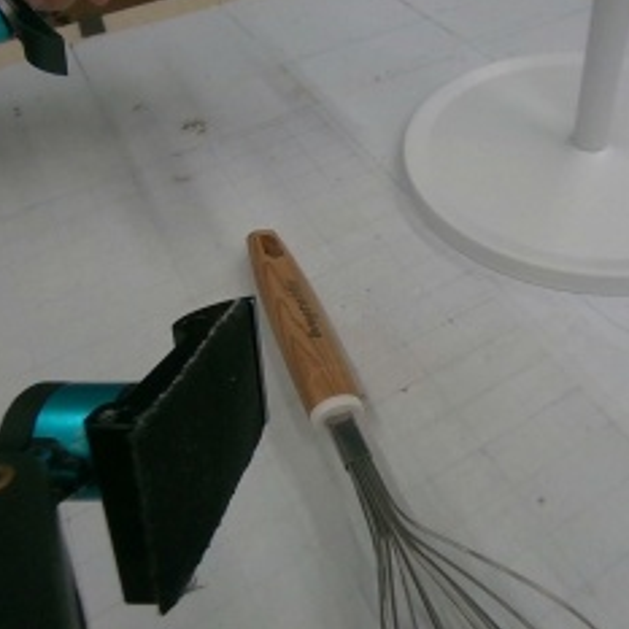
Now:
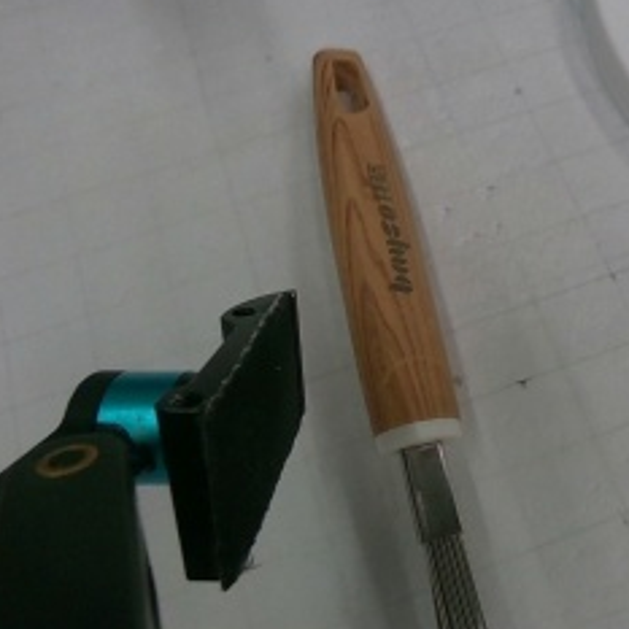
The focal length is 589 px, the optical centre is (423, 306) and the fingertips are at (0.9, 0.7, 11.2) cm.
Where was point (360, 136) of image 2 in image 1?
[280, 268]
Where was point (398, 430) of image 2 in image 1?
[321, 405]
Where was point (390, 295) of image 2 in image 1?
[308, 339]
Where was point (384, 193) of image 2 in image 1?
[299, 292]
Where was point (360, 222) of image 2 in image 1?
[286, 308]
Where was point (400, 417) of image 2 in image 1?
[322, 397]
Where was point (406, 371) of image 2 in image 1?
[323, 374]
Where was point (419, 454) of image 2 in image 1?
[339, 424]
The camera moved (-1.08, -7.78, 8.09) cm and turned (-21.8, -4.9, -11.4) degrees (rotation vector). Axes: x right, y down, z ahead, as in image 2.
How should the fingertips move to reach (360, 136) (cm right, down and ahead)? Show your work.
Match in image 1: (280, 268)
Lens distortion: small
Without the rotation = (280, 268) rotated by (21.8, 4.9, 11.4) degrees = (355, 3)
Shift in y = 3 - 136 = -133 px
Pixels from centre = 3 - 306 = -303 px
Depth = (focal length * move down - pixels from centre * move ahead) / shift = (589 * (-7.78) - (-303) * 8.09) / (-133) = (-4582.42 - (-2451.27)) / (-133) = -2131.15 / (-133) = 16.0 cm
Right of the camera = (x - centre x) * depth / focal length = (360 - 423) * 16.0 / 589 = -1.7 cm
Down from the camera = (y - centre y) * depth / focal length = (136 - 306) * 16.0 / 589 = -4.6 cm
From the fingertips = (right, down, depth) - fingertips = (-1.7, -4.6, 16.0) - (0.9, 0.7, 11.2) = (-2.6, -5.3, 4.8) cm
Between the fingers? no
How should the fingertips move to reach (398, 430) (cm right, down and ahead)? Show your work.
Match in image 1: (321, 405)
Lens distortion: small
Without the rotation = (321, 405) rotated by (21.8, 4.9, 11.4) degrees = (376, 162)
Shift in y = 162 - 430 = -268 px
Pixels from centre = 162 - 306 = -144 px
Depth = (focal length * move down - pixels from centre * move ahead) / shift = (589 * (-7.78) - (-144) * 8.09) / (-268) = (-4582.42 - (-1164.96)) / (-268) = -3417.46 / (-268) = 12.8 cm
Right of the camera = (x - centre x) * depth / focal length = (398 - 423) * 12.8 / 589 = -0.5 cm
Down from the camera = (y - centre y) * depth / focal length = (430 - 306) * 12.8 / 589 = 2.7 cm
From the fingertips = (right, down, depth) - fingertips = (-0.5, 2.7, 12.8) - (0.9, 0.7, 11.2) = (-1.4, 2.0, 1.6) cm
Between the fingers? no
